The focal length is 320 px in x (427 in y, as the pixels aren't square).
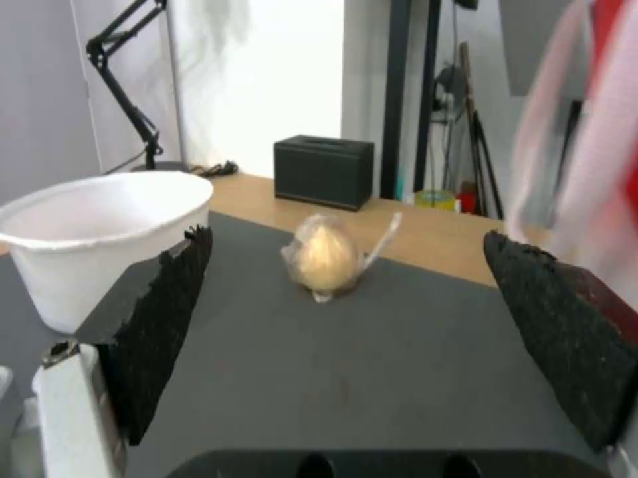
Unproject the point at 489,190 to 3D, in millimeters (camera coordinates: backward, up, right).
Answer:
(-2750, 306, 1434)

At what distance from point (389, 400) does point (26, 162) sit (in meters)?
1.14

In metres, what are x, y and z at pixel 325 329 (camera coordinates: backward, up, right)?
(-0.375, -0.080, 0.005)

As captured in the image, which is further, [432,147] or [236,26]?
[432,147]

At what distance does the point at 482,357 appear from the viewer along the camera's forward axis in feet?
1.11

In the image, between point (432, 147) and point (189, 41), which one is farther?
point (432, 147)

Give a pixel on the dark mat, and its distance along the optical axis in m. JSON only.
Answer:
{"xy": [345, 359], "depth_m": 0.338}

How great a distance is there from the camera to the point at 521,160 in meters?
0.25

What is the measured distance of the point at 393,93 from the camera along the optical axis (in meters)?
0.83

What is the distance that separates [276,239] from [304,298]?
0.17 metres

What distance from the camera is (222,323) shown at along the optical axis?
0.38 m

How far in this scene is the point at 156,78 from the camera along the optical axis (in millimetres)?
956

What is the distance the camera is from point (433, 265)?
1.639ft

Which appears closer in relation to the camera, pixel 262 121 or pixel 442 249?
pixel 442 249

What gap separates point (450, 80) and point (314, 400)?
2.46 m

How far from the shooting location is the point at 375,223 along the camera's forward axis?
2.094ft

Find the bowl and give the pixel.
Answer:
(99, 232)

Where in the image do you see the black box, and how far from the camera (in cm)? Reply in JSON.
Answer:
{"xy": [324, 172], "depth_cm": 69.2}

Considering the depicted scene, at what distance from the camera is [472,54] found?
103.80 inches

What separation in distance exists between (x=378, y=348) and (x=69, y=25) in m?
1.25
